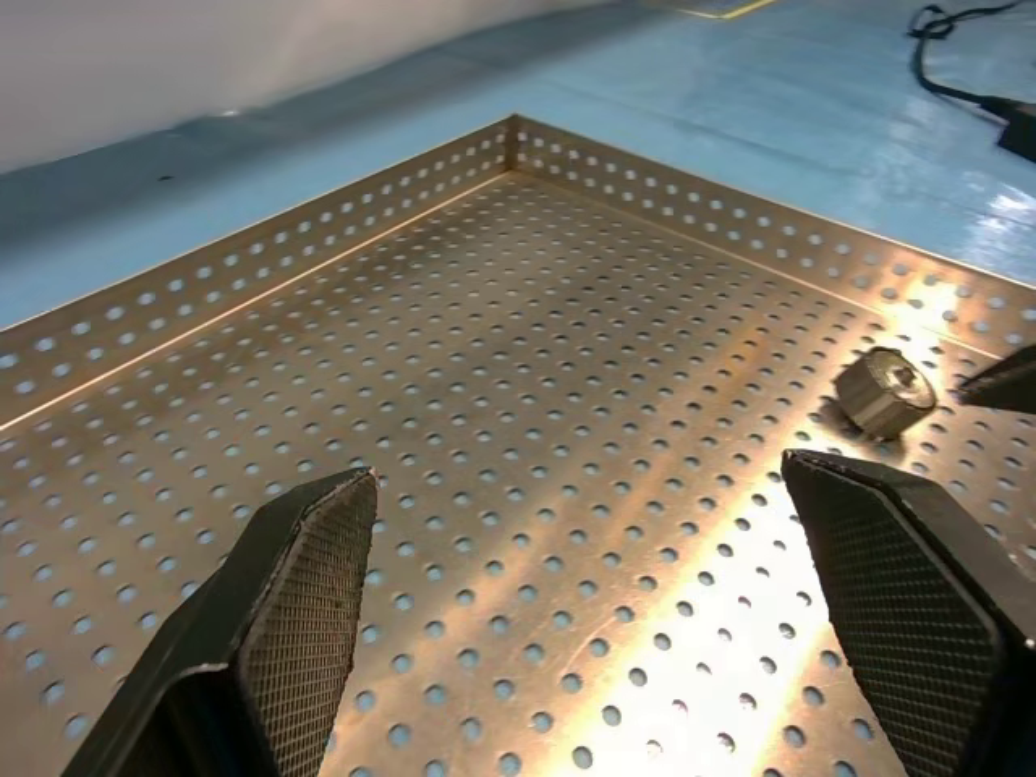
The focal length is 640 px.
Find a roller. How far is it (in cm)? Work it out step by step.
Pixel: (884, 390)
Endpoints: (856, 359), (907, 428)
Size in the image = √((907 − 856)² + (428 − 359)²) = 86 px
Real size ≈ 3.6 cm
Depth = focal length × real size / size in the image = 640 × 3.6 / 86 = 26.8 cm
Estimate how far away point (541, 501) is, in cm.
25.7
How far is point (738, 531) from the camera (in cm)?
24.9
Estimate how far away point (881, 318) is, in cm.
35.3
